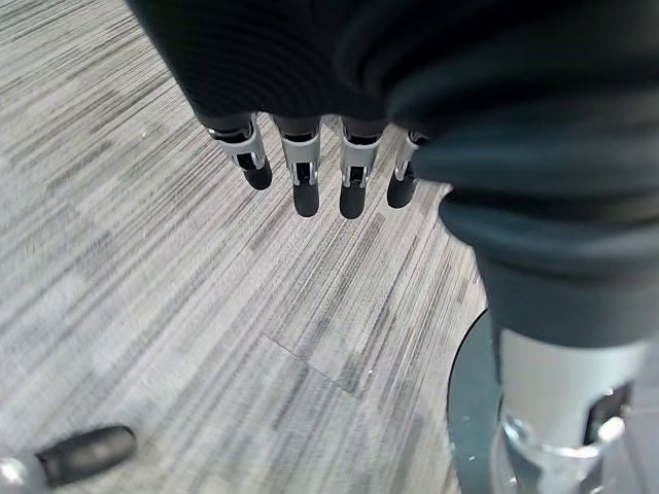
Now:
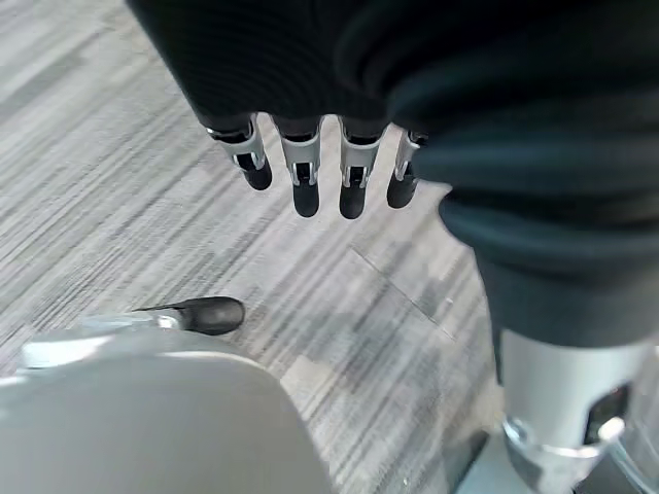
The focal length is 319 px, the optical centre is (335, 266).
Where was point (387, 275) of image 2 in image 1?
[305, 358]
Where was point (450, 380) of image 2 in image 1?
[380, 458]
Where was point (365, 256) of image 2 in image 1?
[279, 342]
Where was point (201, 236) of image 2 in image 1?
[75, 353]
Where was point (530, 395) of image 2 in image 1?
on the gripper
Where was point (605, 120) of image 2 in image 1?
on the gripper
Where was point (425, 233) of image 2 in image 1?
[339, 306]
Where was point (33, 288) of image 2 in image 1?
out of view
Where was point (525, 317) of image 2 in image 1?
on the gripper
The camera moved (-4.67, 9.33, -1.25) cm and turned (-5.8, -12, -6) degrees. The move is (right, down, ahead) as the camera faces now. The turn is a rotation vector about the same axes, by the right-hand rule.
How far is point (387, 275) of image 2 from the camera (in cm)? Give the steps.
Match in image 1: (305, 358)
Lens distortion: small
Without the rotation = (305, 358) rotated by (5.8, 12, 6) degrees = (364, 324)
Shift in y = 324 - 275 = 49 px
Pixels from centre = 324 - 266 = 58 px
Depth = (focal length · move down - pixels from centre · move ahead) / shift = (319 · 9.33 - 58 · (-1.25)) / 49 = (2976.27 - (-72.5)) / 49 = 3048.77 / 49 = 62.2 cm
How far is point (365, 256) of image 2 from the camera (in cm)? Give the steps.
Match in image 1: (279, 342)
Lens distortion: small
Without the rotation = (279, 342) rotated by (5.8, 12, 6) degrees = (341, 305)
Shift in y = 305 - 256 = 49 px
Pixels from centre = 305 - 266 = 39 px
Depth = (focal length · move down - pixels from centre · move ahead) / shift = (319 · 9.33 - 39 · (-1.25)) / 49 = (2976.27 - (-48.75)) / 49 = 3025.02 / 49 = 61.7 cm
